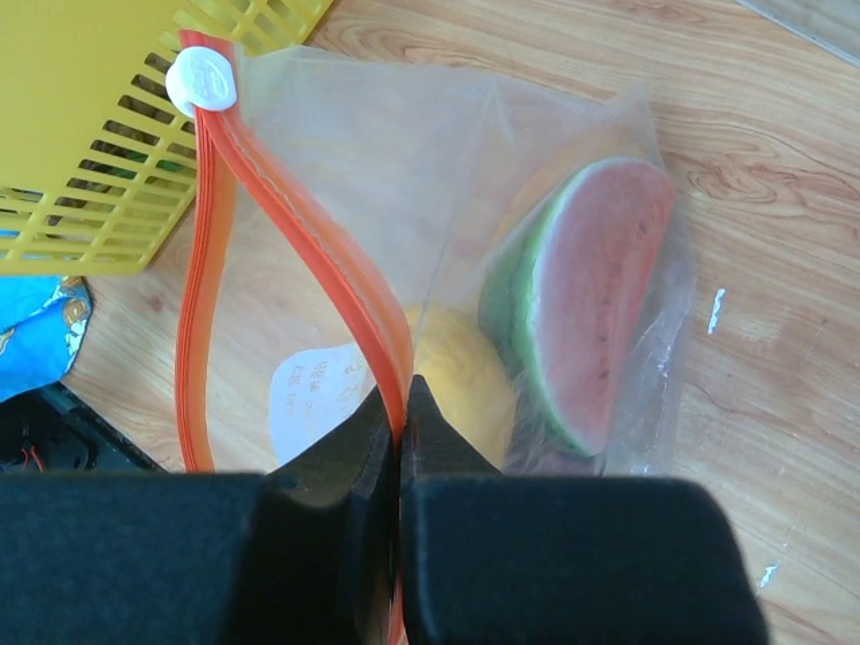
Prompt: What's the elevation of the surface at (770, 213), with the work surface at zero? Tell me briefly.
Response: It's 0.0 cm up.

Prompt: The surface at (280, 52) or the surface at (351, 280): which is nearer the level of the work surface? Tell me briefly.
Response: It's the surface at (280, 52).

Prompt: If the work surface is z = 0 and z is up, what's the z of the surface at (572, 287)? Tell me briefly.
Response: It's 6.5 cm up.

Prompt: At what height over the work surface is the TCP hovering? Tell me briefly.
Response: I'd estimate 19.0 cm.

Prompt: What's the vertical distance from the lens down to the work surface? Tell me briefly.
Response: The camera is at 32.7 cm.

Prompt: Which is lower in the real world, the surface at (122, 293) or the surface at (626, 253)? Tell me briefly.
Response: It's the surface at (122, 293).

